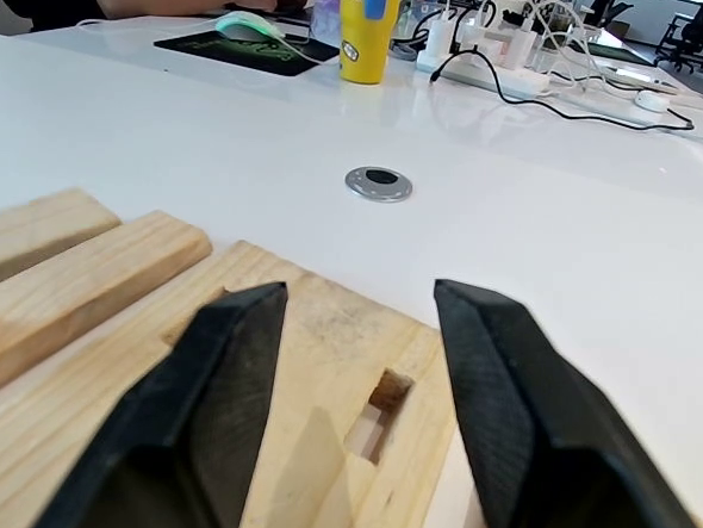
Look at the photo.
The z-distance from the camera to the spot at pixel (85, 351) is 5.4 inches.
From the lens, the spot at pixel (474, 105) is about 21.3 inches away.
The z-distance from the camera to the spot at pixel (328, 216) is 10.8 inches.
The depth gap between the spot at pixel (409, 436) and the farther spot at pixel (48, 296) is 1.3 inches.
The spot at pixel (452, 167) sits 14.4 inches from the camera.
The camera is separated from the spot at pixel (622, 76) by 32.0 inches.
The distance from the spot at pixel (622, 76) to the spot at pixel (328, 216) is 35.4 inches.
